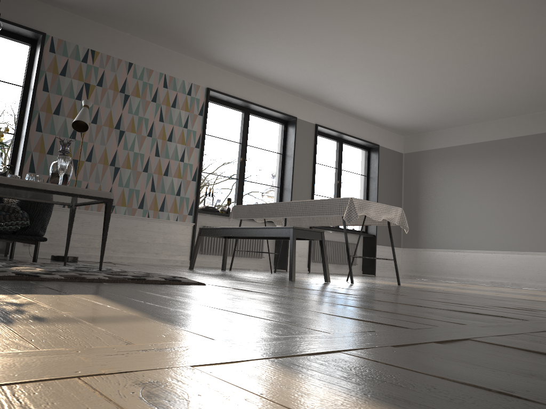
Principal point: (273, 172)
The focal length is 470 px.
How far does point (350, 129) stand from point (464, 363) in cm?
843

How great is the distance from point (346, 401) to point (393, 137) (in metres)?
9.81

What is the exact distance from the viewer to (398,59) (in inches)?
256

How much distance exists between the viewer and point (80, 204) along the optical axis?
11.1ft

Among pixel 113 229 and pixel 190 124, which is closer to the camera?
pixel 113 229

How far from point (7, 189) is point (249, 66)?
15.8ft

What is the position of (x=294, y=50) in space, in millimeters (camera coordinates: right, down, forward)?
(295, -1668, 6445)

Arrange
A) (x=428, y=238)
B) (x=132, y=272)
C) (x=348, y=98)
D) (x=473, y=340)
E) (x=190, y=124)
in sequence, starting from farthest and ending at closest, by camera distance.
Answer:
(x=428, y=238) → (x=348, y=98) → (x=190, y=124) → (x=132, y=272) → (x=473, y=340)

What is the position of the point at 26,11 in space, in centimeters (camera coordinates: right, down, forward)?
(-288, -189, 553)

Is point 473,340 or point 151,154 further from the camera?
point 151,154

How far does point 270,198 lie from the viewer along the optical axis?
48.0 m

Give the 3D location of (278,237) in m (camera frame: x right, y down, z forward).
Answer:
(0.05, 0.66, 4.74)

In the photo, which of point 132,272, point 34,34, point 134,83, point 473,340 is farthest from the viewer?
point 134,83

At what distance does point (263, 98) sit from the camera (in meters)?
7.76

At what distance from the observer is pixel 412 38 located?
589 centimetres

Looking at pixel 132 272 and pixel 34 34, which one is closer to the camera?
pixel 132 272

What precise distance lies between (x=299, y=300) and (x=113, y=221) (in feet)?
14.7

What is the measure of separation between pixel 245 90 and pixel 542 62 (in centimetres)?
421

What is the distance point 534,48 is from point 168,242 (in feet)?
17.5

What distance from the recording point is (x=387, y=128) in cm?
971

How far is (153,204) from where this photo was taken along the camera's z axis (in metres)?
6.32

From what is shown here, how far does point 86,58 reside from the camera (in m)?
5.93

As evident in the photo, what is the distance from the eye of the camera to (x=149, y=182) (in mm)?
6311
